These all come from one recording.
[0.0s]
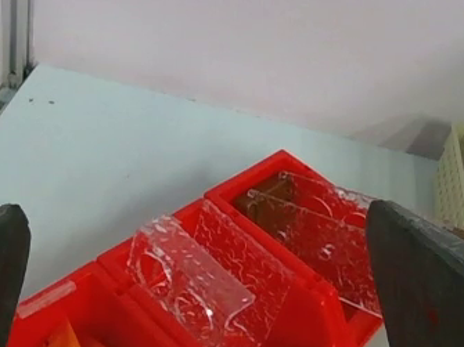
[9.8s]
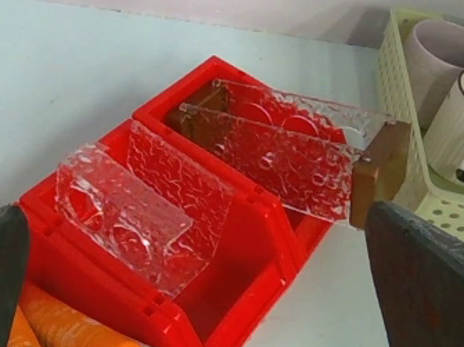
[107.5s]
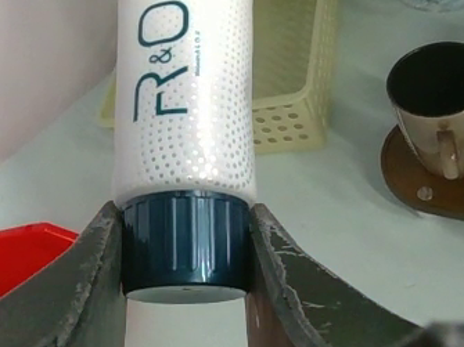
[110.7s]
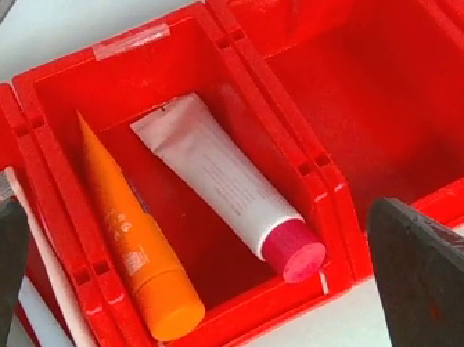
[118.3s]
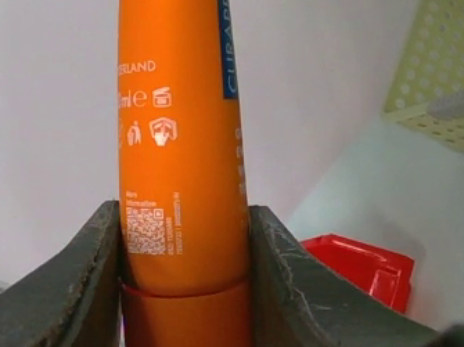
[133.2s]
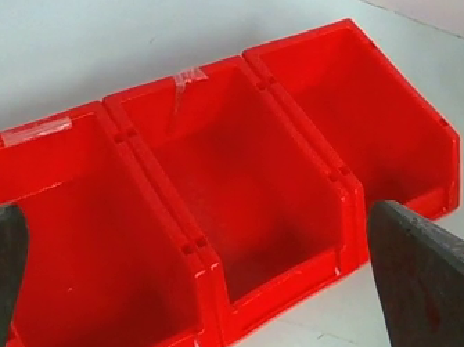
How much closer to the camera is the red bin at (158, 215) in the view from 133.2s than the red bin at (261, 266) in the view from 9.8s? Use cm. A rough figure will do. 11 cm
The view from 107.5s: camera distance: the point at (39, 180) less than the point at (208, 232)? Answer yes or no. no
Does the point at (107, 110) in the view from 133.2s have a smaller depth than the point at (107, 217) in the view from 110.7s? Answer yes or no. no
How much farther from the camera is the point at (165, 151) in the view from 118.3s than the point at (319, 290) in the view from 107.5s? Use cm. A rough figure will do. 3 cm
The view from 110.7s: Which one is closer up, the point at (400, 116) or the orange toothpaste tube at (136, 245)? the orange toothpaste tube at (136, 245)
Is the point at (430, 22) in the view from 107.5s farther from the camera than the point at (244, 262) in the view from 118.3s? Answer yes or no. yes
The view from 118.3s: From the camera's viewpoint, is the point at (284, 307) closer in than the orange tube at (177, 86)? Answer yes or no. yes
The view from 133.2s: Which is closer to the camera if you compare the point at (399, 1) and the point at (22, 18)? the point at (22, 18)
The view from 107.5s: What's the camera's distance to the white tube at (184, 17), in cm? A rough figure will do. ~13 cm
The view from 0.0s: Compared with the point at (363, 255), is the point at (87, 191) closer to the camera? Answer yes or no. no
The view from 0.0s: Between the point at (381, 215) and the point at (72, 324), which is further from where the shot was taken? the point at (72, 324)
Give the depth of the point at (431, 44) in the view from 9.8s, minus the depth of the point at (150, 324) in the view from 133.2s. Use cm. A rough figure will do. 26 cm
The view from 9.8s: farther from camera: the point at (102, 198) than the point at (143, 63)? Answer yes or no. no
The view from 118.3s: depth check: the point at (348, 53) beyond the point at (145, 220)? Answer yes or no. yes
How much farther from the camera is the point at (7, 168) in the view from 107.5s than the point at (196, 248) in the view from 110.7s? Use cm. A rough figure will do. 34 cm
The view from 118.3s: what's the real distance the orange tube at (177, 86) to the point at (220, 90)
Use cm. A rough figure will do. ~1 cm
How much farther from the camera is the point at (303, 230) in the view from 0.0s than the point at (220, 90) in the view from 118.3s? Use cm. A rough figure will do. 40 cm
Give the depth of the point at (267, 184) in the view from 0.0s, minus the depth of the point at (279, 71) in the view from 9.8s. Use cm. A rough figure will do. -12 cm
